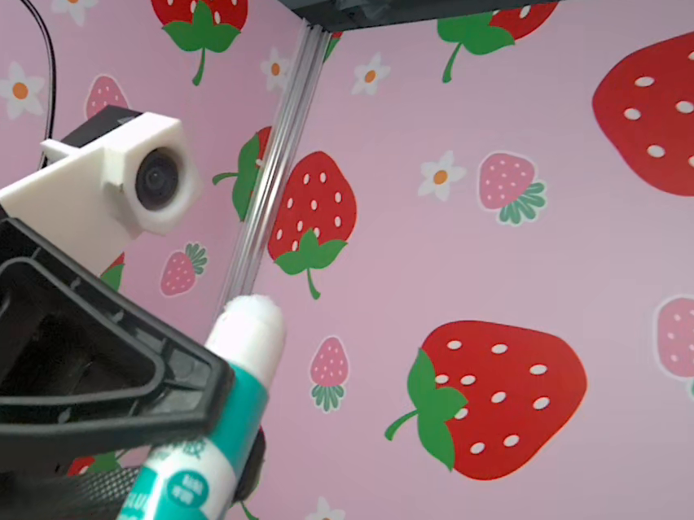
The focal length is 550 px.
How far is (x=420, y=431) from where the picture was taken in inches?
27.40

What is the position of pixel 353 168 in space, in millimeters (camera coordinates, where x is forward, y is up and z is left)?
(868, 127, 1)

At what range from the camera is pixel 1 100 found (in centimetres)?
59.8

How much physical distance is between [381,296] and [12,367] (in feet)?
2.149

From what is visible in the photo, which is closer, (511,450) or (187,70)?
(511,450)

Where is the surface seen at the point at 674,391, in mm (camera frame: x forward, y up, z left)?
(577, -113, -281)

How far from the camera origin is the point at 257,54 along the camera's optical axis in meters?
0.887

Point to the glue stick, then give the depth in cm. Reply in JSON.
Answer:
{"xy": [171, 494], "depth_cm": 10.8}

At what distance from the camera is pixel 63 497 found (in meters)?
0.135

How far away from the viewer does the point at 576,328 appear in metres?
0.636

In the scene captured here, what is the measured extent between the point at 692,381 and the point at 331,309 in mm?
408

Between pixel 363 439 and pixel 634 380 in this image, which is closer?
pixel 634 380

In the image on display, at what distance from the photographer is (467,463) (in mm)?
654

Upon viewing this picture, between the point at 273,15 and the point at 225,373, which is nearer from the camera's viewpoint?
the point at 225,373

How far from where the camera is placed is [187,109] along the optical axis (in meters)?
0.803

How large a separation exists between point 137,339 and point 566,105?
2.192ft

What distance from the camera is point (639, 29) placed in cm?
69.2
